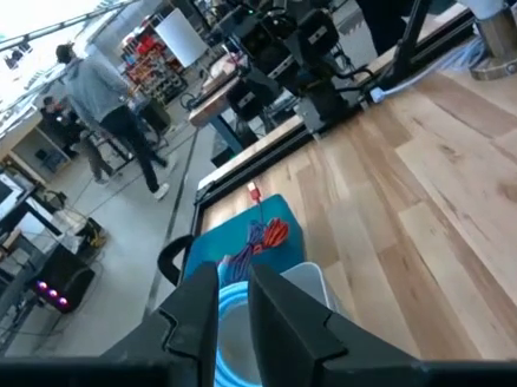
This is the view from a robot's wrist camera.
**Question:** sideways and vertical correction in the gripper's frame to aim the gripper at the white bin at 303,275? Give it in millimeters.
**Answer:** right 99 / down 153

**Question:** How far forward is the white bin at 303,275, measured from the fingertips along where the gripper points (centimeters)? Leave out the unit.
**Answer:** 28.2

